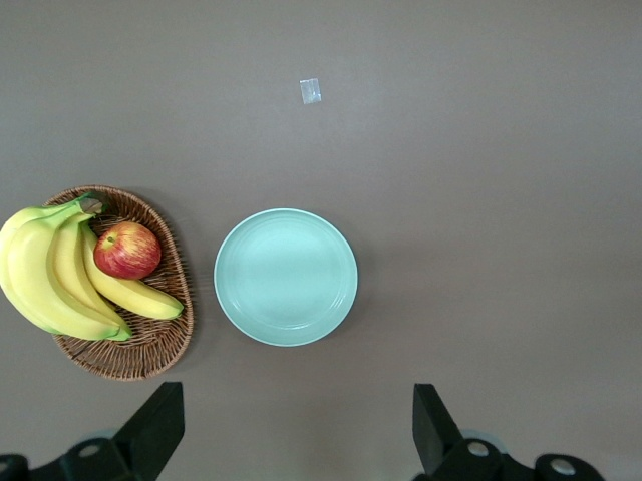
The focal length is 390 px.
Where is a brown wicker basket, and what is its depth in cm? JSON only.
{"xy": [156, 343], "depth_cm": 57.0}
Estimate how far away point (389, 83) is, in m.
0.511
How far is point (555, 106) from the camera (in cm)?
51.7
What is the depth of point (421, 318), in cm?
57.5
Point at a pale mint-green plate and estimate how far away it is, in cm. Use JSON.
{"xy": [286, 280], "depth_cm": 55.9}
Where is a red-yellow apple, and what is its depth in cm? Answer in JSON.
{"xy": [127, 250], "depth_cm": 47.7}
